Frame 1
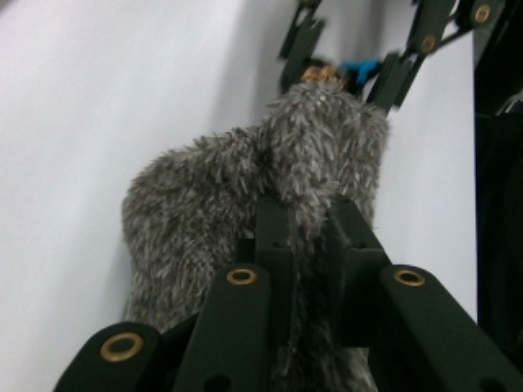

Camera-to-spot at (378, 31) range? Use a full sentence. The estimated depth of the spot at (378, 31) from the camera is 23.3 centimeters.
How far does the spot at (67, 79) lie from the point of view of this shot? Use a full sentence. The picture puts the spot at (67, 79) at a depth of 21.0 centimeters.
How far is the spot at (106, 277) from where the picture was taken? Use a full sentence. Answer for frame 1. Looking through the camera, the spot at (106, 277) is about 17.8 centimeters away.
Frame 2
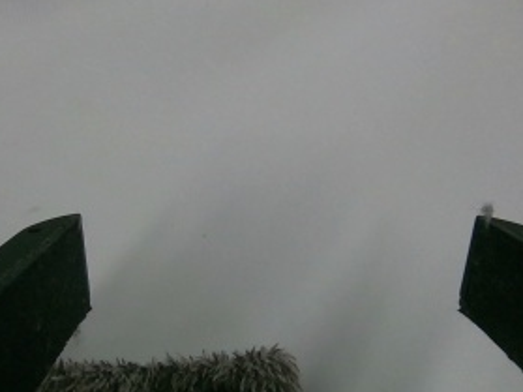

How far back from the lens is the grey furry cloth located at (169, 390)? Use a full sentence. From the look of it, the grey furry cloth located at (169, 390) is 13.2 centimeters from the camera.
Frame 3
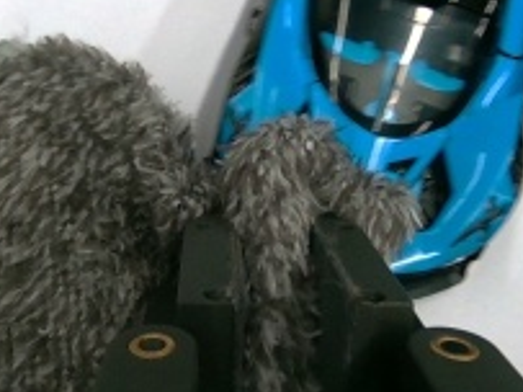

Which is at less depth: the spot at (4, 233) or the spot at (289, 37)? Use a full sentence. For the spot at (4, 233) versus the spot at (289, 37), closer to the camera is the spot at (4, 233).
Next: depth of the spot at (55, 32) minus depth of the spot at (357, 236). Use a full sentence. The extra depth of the spot at (55, 32) over the spot at (357, 236) is 5.4 centimeters.
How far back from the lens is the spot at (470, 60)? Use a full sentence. In camera coordinates, the spot at (470, 60) has a depth of 13.7 centimeters.
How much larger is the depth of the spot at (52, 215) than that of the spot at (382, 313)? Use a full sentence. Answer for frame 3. From the viewpoint, the spot at (52, 215) is farther than the spot at (382, 313) by approximately 2.5 centimeters.
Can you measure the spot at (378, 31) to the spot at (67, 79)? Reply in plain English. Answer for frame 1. Straight-line distance, the spot at (378, 31) to the spot at (67, 79): 19.7 centimeters.
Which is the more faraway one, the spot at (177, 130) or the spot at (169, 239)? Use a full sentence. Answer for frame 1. Out of the spot at (177, 130) and the spot at (169, 239), the one further from the camera is the spot at (177, 130).
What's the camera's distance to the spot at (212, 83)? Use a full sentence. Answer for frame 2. Relative to the camera, the spot at (212, 83) sits at a depth of 23.5 centimeters.
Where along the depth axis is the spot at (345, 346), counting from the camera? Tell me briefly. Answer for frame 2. The camera depth at the spot at (345, 346) is 16.1 centimeters.
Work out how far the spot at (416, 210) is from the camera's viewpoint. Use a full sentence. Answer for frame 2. The camera is separated from the spot at (416, 210) by 19.6 centimeters.
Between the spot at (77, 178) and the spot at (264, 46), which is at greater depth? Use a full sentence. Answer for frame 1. For the spot at (77, 178) versus the spot at (264, 46), the deeper object is the spot at (264, 46).
